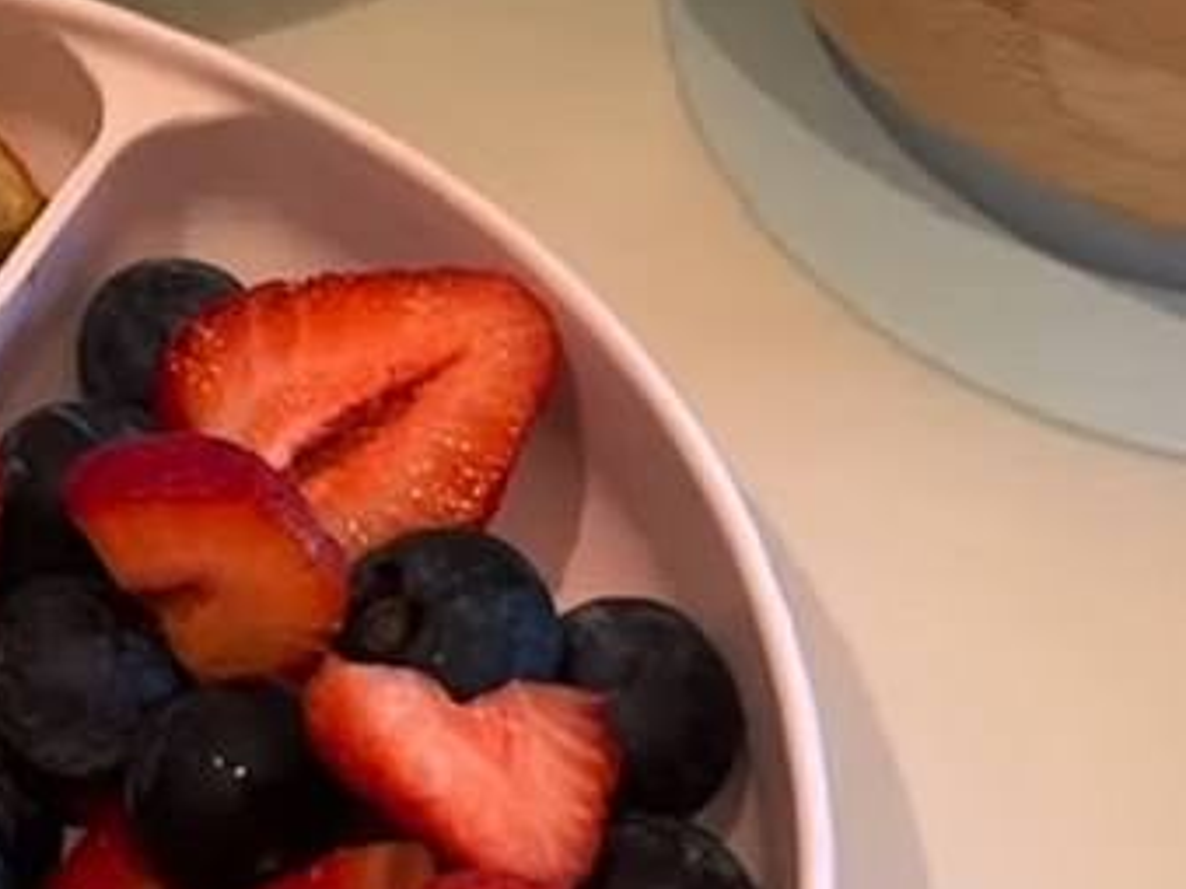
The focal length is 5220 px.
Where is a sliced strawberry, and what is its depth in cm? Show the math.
Pixel: (372, 390)
Edge pixels: (162, 379), (547, 397)
Size in pixels = sqrt((547 - 162)^2 + (397 - 379)^2) = 385 px
Physical size: about 3.7 cm
Distance from the camera = focal length * physical size / size in pixels = 5220 * 3.7 / 385 = 50.2 cm
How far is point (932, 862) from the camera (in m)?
0.495
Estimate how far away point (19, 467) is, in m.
0.500
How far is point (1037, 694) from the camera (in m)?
0.508
